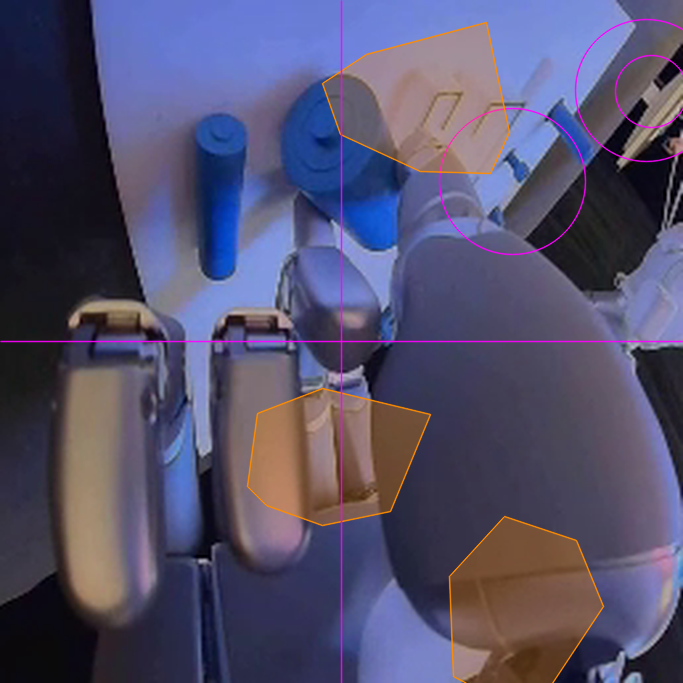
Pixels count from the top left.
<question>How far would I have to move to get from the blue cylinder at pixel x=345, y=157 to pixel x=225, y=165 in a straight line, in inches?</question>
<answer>1.4</answer>
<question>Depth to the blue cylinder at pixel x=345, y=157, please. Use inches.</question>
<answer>4.1</answer>
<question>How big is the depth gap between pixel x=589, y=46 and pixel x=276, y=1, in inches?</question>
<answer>4.2</answer>
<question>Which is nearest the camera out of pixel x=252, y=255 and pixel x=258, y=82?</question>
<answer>pixel x=258, y=82</answer>
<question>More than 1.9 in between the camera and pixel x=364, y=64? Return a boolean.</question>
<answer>true</answer>
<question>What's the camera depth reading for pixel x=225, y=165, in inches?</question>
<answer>3.5</answer>
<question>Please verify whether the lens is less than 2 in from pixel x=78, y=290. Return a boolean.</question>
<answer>false</answer>
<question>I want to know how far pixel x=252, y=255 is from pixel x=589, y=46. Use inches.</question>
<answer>10.2</answer>
